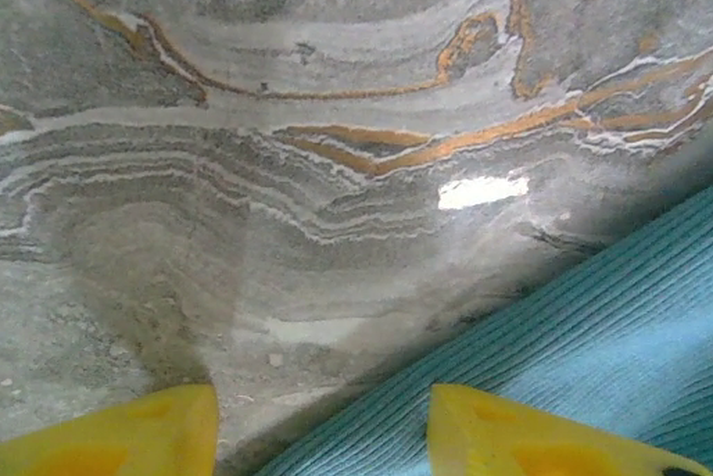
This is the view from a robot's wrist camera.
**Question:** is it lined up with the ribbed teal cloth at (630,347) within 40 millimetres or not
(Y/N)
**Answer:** N.

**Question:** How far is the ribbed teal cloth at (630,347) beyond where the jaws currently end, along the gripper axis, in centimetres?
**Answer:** 0.9 centimetres.

